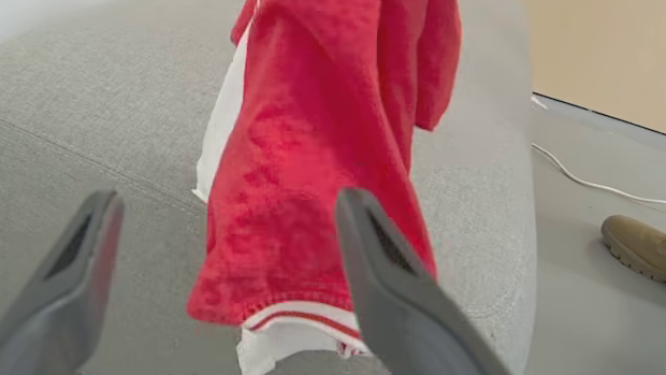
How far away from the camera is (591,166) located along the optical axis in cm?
138.6

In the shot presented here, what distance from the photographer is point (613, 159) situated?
144.6 centimetres

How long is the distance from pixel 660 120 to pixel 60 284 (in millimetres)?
1740

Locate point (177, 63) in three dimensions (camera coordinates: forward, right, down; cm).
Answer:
(46.9, -14.3, -11.5)

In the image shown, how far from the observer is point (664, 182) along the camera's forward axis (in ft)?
4.624

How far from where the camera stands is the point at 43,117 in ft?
1.290

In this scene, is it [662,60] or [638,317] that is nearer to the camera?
[638,317]

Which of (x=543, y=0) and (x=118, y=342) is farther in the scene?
(x=543, y=0)

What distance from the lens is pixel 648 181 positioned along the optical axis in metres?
1.389

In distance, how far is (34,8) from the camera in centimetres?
64.0

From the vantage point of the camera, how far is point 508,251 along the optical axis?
43.0cm

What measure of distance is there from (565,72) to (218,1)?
1175 mm

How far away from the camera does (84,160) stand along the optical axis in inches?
15.04

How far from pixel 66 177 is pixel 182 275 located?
0.122 m

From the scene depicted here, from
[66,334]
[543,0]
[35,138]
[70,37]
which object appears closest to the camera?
[66,334]

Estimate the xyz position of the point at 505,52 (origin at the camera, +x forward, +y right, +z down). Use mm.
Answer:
(818, 244, -197)

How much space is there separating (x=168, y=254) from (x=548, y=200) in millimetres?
1009

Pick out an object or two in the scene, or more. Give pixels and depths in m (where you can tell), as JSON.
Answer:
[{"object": "garment", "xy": [345, 23]}, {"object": "sofa", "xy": [64, 109], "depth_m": 0.400}, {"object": "white cable", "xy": [602, 187]}]
